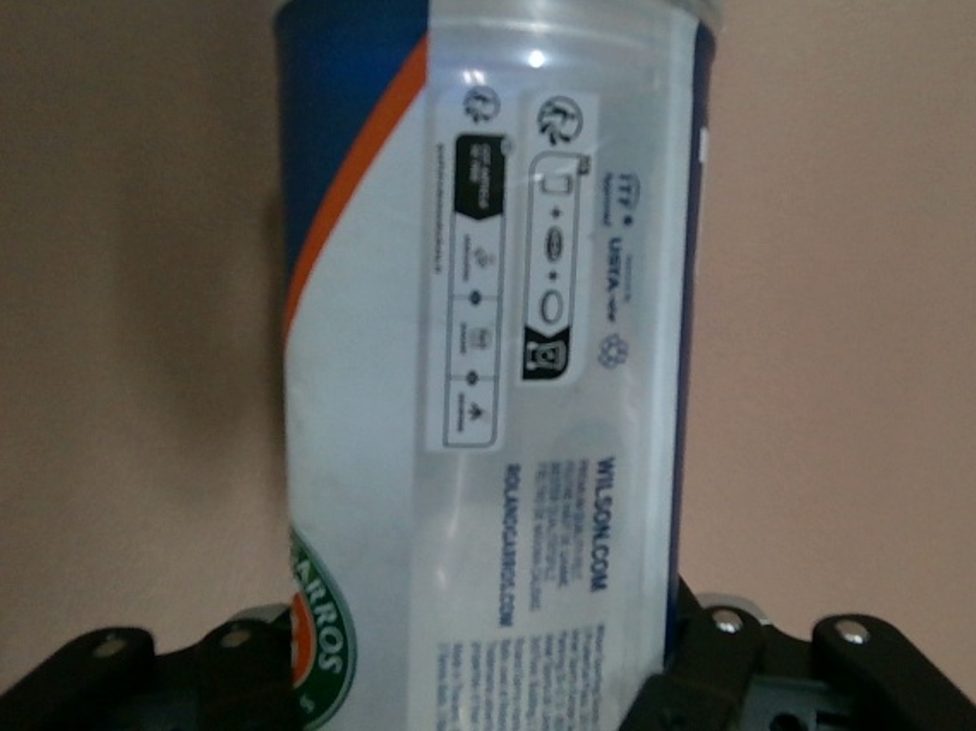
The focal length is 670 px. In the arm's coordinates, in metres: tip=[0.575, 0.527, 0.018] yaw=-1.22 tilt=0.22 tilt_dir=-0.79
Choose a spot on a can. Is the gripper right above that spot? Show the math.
Can: pixel (493, 71)
Spot straight below the gripper: (497, 532)
Offset right in the picture ≈ -0.012 m
Offset up in the picture ≈ 0.094 m
Picture right, in the arm's axes = (cos(yaw), sin(yaw)) = (cos(-1.22), sin(-1.22)) = (0.344, -0.939)
Picture up, in the arm's axes = (-sin(yaw), cos(yaw)) = (0.939, 0.344)
Move = offset right * picture right + offset up * picture up = -0.012 * (0.344, -0.939) + 0.094 * (0.939, 0.344) = (0.084, 0.044) m
Goal = tip + move = (0.575, 0.527) + (0.084, 0.044) = (0.659, 0.571) m
Length of the move = sqrt(0.084^2 + 0.044^2) = 0.095 m
Lined up (within 0.02 m)? 0.095 >= 0.02, so no
